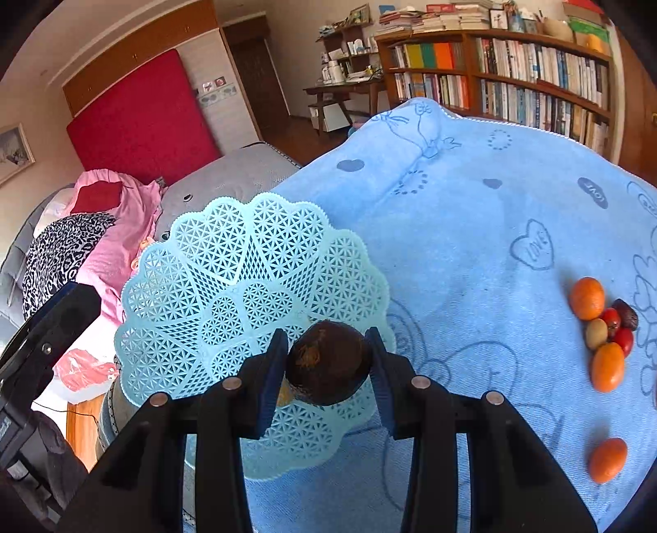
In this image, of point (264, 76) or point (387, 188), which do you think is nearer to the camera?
point (387, 188)

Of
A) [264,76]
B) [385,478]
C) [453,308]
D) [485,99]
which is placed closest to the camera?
[385,478]

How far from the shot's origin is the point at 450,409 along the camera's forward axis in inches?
2.45

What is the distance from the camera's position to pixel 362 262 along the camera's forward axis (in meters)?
0.18

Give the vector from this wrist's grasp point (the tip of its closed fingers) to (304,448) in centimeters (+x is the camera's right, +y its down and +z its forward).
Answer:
(-1.5, 7.9, 0.5)

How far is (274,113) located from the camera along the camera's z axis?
463.9cm

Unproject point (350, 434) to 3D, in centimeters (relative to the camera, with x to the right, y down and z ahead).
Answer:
(1.7, 11.5, 14.9)

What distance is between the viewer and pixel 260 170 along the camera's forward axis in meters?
1.50

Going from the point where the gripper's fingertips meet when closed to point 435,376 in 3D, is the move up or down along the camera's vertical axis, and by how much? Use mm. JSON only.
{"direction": "down", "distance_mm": 41}

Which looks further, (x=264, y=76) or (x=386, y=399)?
(x=264, y=76)

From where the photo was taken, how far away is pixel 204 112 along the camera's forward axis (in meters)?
2.61

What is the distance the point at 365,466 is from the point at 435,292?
0.15 m

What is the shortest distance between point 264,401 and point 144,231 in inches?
67.10

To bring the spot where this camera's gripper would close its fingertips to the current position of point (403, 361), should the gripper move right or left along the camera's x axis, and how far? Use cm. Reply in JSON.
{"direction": "right", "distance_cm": 2.9}

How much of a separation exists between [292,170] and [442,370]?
1.40 metres

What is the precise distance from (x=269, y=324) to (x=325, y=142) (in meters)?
3.01

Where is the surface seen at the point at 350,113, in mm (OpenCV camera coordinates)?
(297, -1900, 2624)

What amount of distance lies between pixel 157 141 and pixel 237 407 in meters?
3.37

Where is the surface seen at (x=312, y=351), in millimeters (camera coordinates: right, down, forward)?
(-6, 35, 104)

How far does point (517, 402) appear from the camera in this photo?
126mm

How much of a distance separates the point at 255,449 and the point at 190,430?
10.5 cm

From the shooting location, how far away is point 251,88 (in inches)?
162.63

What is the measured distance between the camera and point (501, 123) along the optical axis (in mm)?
363

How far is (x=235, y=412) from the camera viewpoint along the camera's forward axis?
0.07 metres

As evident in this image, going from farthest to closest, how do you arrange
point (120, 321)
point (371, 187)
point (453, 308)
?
1. point (120, 321)
2. point (371, 187)
3. point (453, 308)

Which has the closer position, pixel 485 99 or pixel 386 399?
pixel 386 399

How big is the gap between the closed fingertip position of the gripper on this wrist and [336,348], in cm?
2.5
